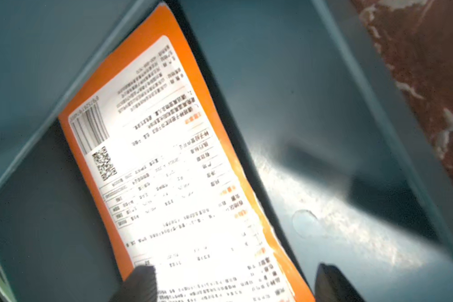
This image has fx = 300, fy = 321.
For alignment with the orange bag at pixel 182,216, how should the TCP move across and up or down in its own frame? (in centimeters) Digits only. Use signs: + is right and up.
[-2.6, -2.3]
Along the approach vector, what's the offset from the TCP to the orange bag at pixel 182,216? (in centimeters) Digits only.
4.9
